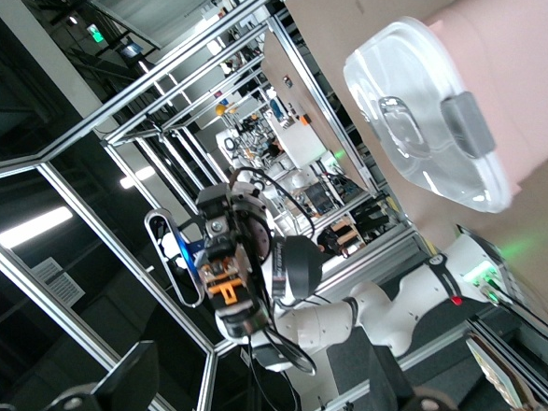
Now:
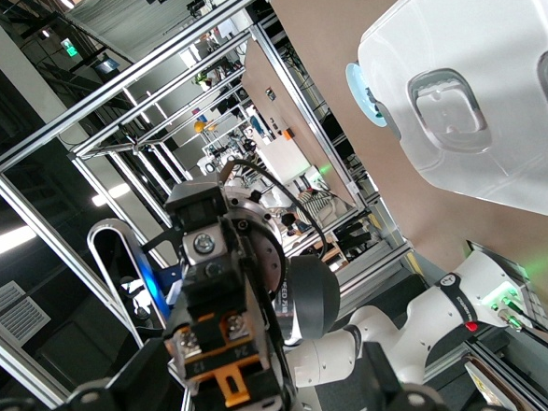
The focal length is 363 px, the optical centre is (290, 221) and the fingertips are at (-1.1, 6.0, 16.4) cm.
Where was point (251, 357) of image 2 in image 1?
[237, 280]
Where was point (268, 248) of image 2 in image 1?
[260, 229]
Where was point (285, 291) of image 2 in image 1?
[280, 261]
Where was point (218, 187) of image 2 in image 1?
[225, 194]
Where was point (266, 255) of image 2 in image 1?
[258, 234]
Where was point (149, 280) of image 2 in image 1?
[184, 250]
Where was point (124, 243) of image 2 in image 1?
[170, 226]
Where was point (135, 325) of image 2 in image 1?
[178, 280]
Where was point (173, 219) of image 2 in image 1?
[199, 211]
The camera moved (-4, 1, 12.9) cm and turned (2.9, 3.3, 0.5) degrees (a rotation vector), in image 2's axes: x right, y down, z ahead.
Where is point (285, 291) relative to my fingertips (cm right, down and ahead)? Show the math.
Match in image 1: (280, 261)
Lens distortion: small
Corrected for the turn = (280, 261) rotated by (-2.9, -3.3, -0.5) degrees = (259, 280)
Shift in x = 259 - 285 = -26 px
Pixels from centre = 259 - 290 = -31 px
Depth = (focal length * move right - pixels from centre * move ahead) / shift = (363 * (-4) - (-31) * 12.9) / (-26) = (-1452 - (-399.9)) / (-26) = -1052.1 / (-26) = 40.5 cm
Right of the camera = (x - centre x) * depth / focal length = (285 - 290) * 40.5 / 363 = -0.6 cm
Down from the camera = (y - centre y) * depth / focal length = (291 - 221) * 40.5 / 363 = 7.8 cm
From the fingertips = (right, down, depth) - fingertips = (-0.6, 7.8, 40.5) - (-1.1, 6.0, 16.4) = (0.5, 1.8, 24.1) cm
Between the fingers? no
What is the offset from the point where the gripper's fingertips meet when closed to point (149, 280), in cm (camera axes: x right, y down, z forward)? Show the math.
Match in image 1: (184, 250)
Lens distortion: small, but there's too little parallax to triangulate reliably
Depth by eye ≈ 25.6 cm
Right of the camera = (x - centre x) * depth / focal length = (149 - 290) * 25.6 / 363 = -9.9 cm
Down from the camera = (y - centre y) * depth / focal length = (280 - 221) * 25.6 / 363 = 4.2 cm
From the fingertips = (right, down, depth) - fingertips = (-9.9, 4.2, 25.6) - (-1.1, 6.0, 16.4) = (-8.8, -1.8, 9.2) cm
Between the fingers? no
